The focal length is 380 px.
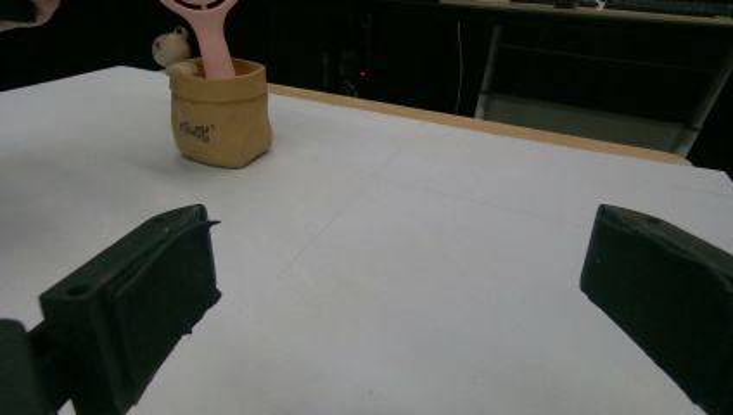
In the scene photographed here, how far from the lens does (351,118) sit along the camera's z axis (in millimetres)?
435

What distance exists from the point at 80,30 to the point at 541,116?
1668 mm

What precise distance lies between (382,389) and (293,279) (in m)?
0.081

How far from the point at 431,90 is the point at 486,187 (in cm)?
154.1

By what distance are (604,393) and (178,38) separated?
13.65 inches

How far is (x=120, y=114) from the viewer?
1.386ft

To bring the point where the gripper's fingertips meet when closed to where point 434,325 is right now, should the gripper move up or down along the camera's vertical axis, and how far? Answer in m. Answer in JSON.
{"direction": "down", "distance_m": 0.053}

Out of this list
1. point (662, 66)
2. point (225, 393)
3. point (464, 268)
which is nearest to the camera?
point (225, 393)

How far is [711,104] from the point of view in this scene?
49.81 inches

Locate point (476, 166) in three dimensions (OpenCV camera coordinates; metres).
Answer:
(0.099, -0.036, 0.337)

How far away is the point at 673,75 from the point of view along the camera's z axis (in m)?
1.306

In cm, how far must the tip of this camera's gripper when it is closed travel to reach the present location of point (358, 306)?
9.6

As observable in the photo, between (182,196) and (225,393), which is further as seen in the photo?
(182,196)

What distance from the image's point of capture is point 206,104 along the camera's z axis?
29.0 cm

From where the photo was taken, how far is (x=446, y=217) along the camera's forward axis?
0.269m

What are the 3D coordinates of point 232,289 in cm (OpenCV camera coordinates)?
(-7.2, 4.5, 20.4)

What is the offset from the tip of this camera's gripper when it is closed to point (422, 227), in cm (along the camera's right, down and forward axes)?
(3.0, 0.7, 14.5)

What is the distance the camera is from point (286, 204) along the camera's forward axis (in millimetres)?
276

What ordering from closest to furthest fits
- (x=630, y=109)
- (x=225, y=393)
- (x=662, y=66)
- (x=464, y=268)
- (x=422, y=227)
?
(x=225, y=393)
(x=464, y=268)
(x=422, y=227)
(x=662, y=66)
(x=630, y=109)

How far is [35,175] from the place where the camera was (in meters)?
0.303

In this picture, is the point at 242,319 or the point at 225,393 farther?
the point at 242,319

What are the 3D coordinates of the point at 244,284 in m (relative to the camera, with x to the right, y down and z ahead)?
(-0.067, 0.043, 0.208)

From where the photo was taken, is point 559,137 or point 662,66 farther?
point 662,66

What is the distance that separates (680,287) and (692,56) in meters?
1.671

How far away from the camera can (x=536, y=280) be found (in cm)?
21.6

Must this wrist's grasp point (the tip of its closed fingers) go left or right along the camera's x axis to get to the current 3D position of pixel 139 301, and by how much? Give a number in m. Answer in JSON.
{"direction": "left", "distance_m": 0.048}

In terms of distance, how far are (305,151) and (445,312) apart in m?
0.217
